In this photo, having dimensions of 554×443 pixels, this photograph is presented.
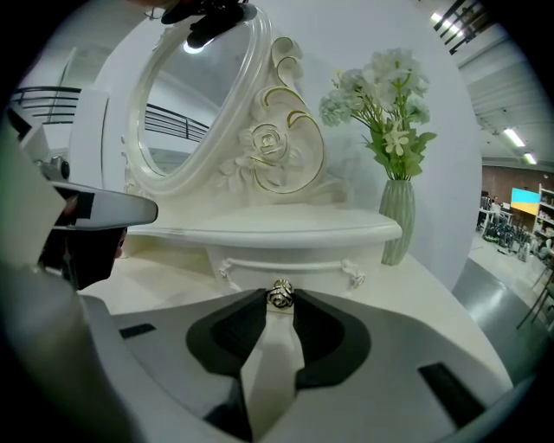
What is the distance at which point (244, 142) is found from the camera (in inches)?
7.73

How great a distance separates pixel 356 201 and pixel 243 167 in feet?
0.629

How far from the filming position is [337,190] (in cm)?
18.9

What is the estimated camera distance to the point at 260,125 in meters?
0.184

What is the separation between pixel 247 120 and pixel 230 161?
2.97 inches

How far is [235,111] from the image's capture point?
0.175 m

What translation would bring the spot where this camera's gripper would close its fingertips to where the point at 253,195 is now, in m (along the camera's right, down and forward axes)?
(-0.037, -0.100, 0.118)

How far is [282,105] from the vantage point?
0.165m

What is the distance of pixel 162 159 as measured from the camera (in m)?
0.347

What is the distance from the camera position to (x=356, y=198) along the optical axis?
0.184 m

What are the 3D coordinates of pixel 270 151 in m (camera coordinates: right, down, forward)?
(-0.012, -0.109, 0.187)

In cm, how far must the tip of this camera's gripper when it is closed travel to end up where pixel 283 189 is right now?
14.5

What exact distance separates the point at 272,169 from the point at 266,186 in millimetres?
30

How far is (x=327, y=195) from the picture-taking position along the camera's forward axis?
194 millimetres

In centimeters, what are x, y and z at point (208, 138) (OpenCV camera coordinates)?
(-12.5, -15.0, 19.5)

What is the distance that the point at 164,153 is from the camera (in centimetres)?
34.5

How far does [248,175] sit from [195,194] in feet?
0.457

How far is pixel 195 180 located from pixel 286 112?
0.213 metres

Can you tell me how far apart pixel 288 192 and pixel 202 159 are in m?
0.176

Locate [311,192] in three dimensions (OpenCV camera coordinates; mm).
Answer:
(51, -46, 196)
